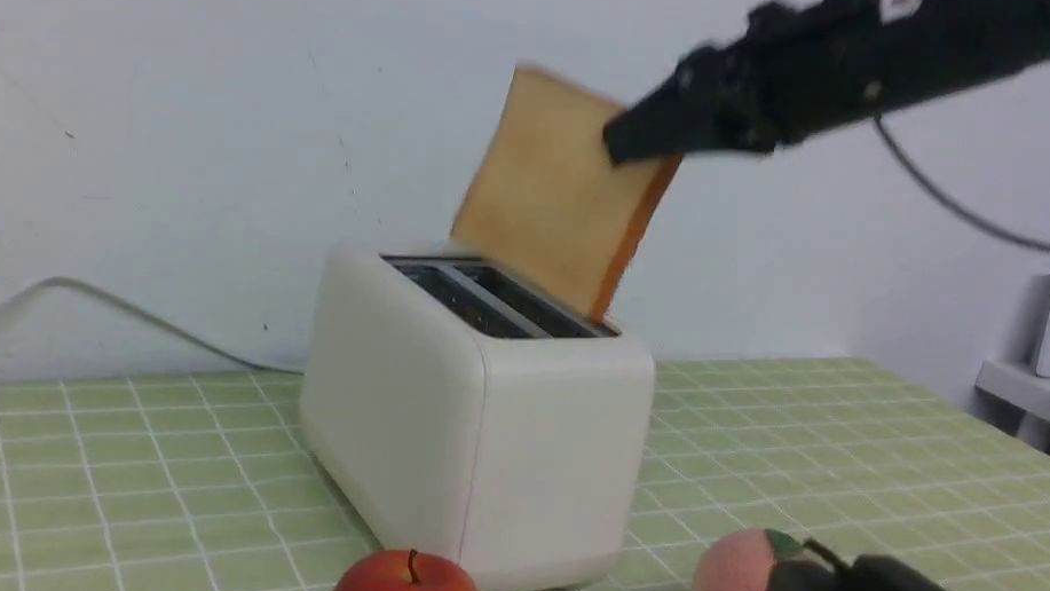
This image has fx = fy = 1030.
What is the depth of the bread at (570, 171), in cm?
58.8
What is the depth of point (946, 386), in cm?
130.0
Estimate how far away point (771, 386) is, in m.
1.042
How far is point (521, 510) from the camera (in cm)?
54.1
